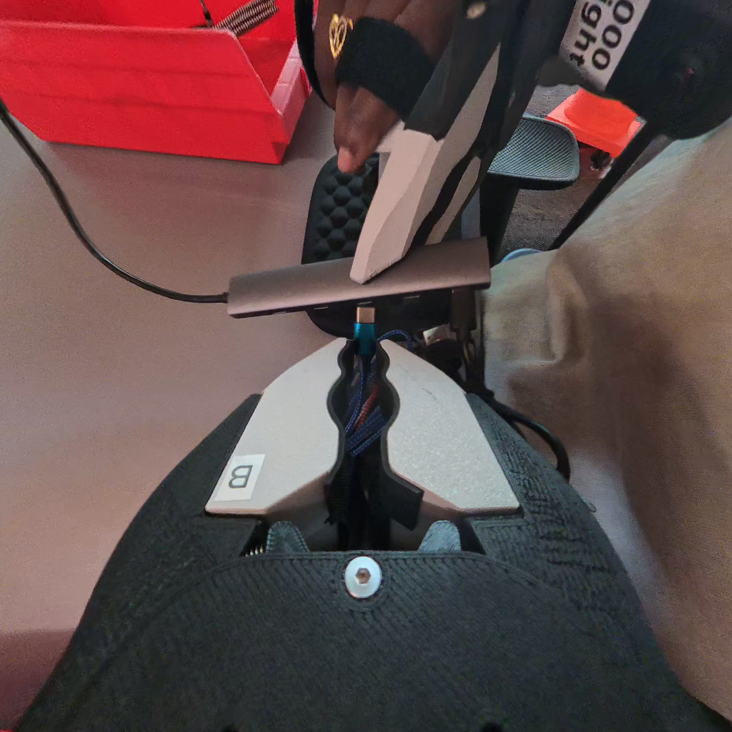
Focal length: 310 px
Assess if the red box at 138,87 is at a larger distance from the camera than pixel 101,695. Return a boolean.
True

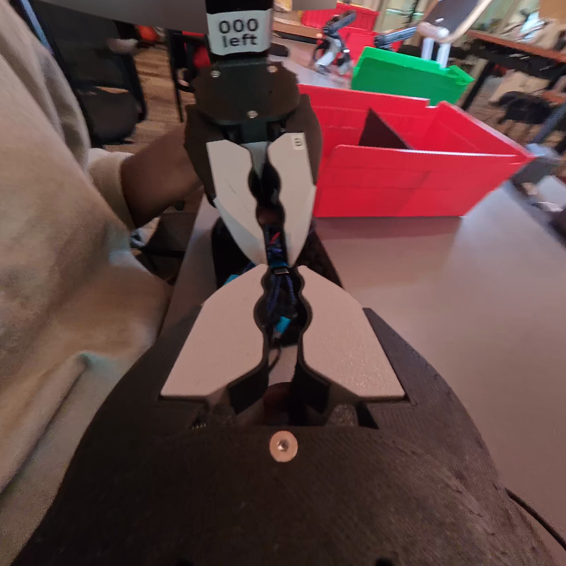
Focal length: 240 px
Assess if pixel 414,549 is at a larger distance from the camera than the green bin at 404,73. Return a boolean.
False

